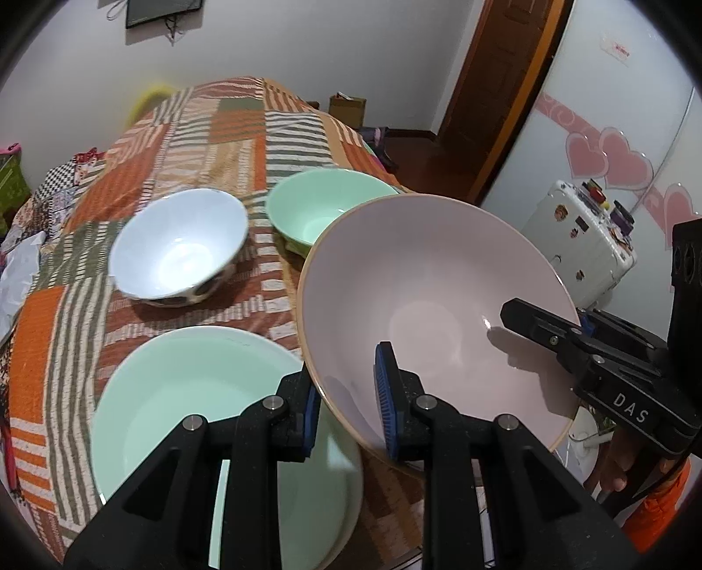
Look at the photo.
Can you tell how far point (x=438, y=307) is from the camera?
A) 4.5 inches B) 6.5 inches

B

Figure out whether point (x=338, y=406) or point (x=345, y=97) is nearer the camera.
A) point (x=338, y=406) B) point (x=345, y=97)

A

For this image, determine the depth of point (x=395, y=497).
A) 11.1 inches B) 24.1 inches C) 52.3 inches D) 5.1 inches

D

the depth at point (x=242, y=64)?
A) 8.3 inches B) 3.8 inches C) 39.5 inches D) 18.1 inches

C

